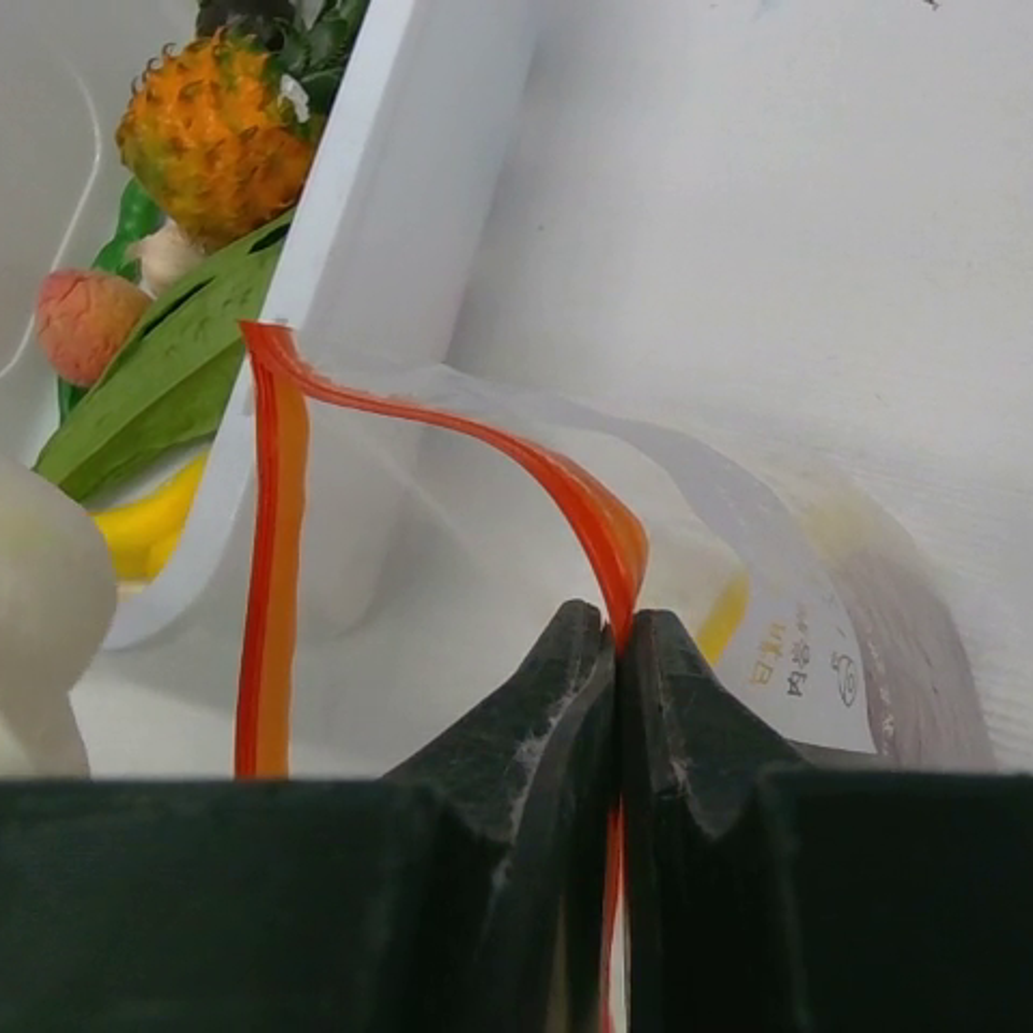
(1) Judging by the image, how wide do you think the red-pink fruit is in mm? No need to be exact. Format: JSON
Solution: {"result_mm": 52}
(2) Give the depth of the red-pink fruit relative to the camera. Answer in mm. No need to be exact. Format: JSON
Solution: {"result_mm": 492}
